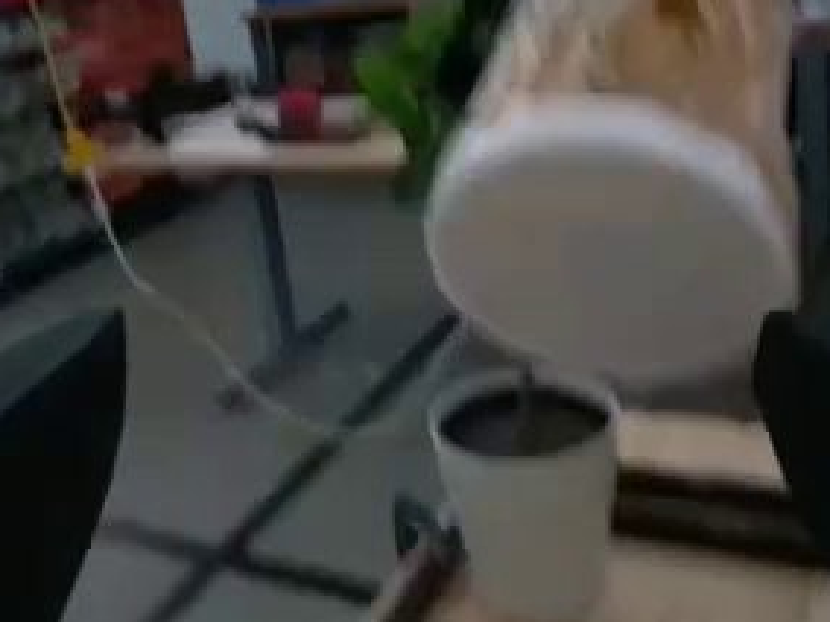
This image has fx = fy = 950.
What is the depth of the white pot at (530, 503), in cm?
64.9
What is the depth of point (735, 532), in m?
0.712
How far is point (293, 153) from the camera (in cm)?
262.9
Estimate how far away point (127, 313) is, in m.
3.852
